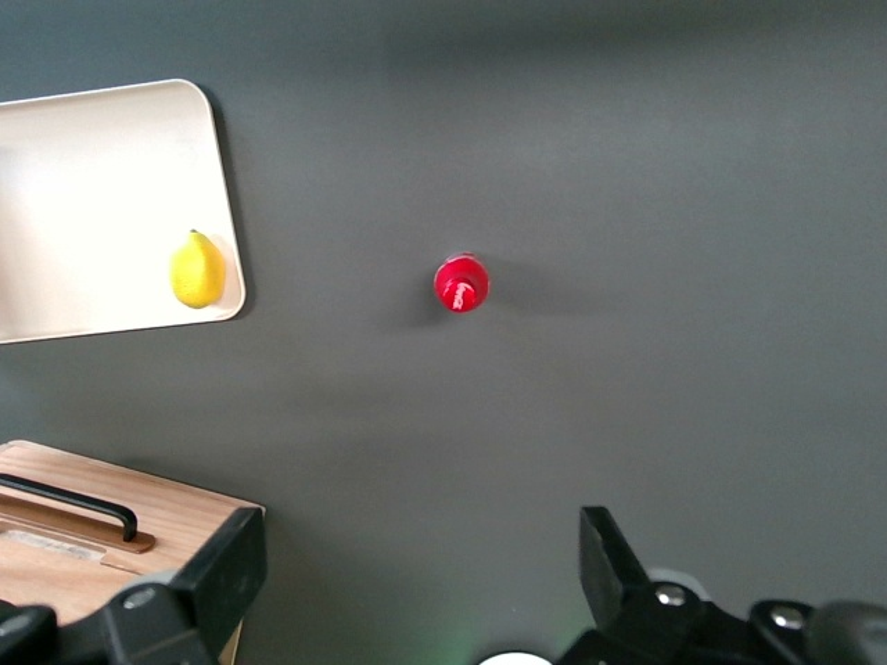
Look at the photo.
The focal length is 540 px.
Is the robot's tool lined up with the bottle, allowing 3 centimeters of error? Reply YES or NO.
NO
In this picture, how far from the camera is the bottle?
~49.4 centimeters
